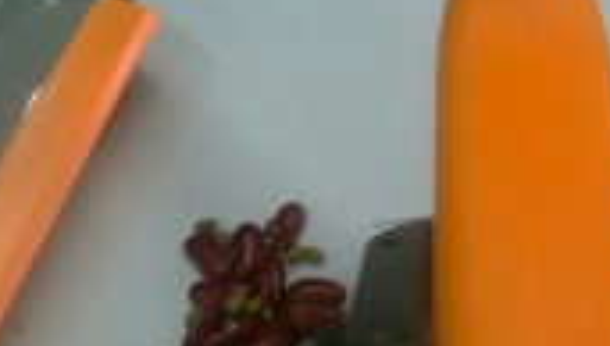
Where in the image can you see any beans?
247,308
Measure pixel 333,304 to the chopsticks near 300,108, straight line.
The camera can't see the chopsticks from here.
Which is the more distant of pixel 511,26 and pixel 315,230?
pixel 315,230
